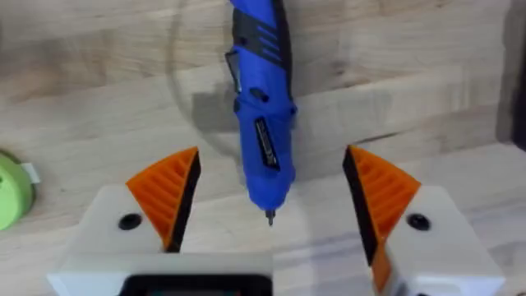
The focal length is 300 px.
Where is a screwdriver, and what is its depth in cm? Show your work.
Pixel: (262, 107)
Edge pixels: (236, 113), (296, 109)
Size in pixels = √((296 − 236)² + (113 − 109)²) = 60 px
Actual size ≈ 5.3 cm
Depth = focal length × actual size ÷ size in pixels = 300 × 5.3 ÷ 60 = 26.5 cm
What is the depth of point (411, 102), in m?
0.300
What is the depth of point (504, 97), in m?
0.305
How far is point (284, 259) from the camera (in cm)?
36.0
